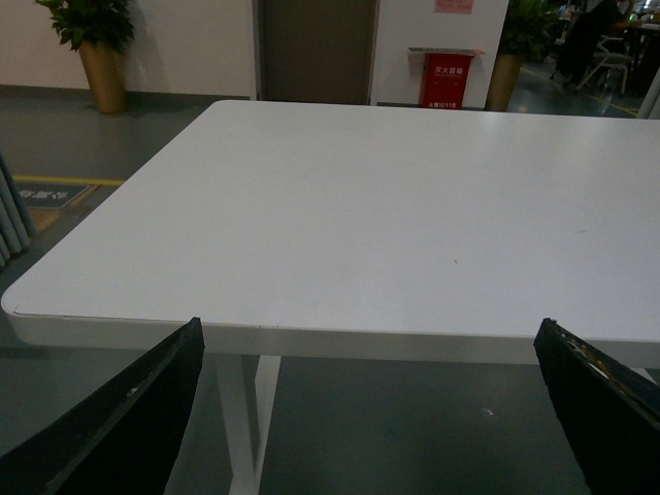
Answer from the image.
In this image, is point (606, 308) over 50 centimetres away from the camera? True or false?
false
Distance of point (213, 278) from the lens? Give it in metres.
About 0.304 metres from the camera.
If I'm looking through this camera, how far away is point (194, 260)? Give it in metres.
That's 0.325 metres.
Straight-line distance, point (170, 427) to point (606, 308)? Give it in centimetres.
Approximately 30.8 centimetres.
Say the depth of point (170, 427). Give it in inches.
Maybe 3.3 inches.
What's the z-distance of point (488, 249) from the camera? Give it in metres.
Around 0.353 metres.
